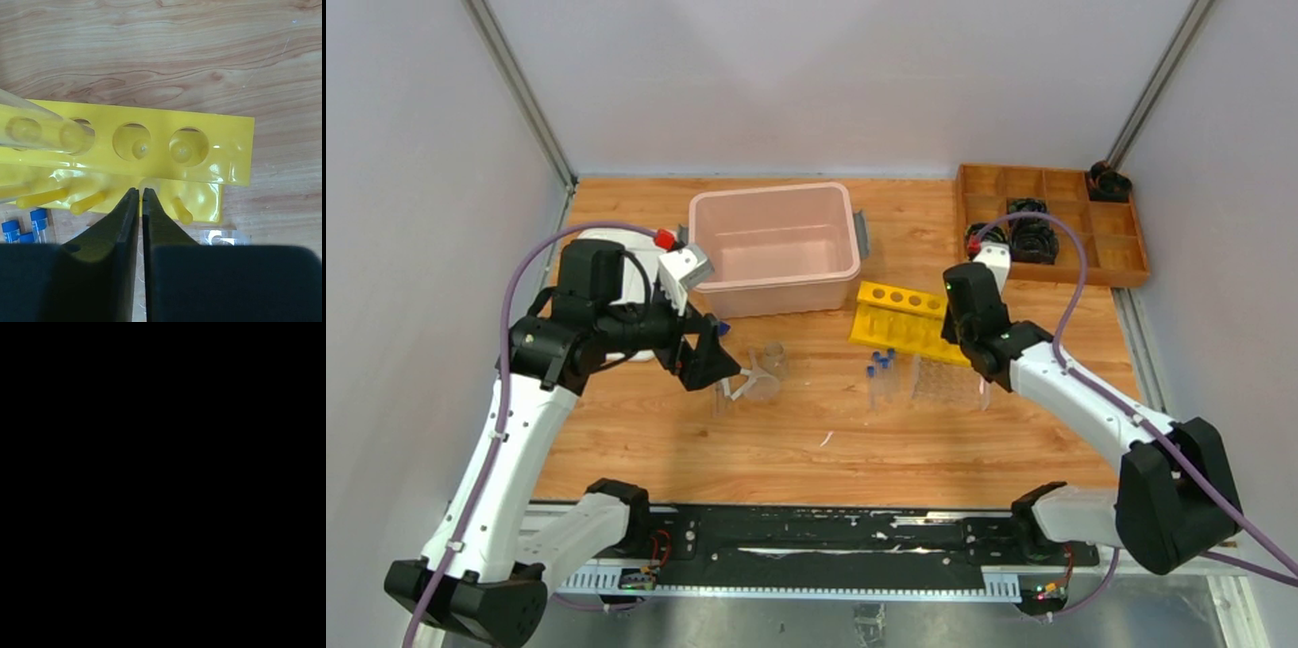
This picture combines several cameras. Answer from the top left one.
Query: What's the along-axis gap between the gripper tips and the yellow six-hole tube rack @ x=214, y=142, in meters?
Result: 0.029 m
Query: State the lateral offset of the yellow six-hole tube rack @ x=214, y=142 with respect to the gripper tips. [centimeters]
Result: 3.9 cm right
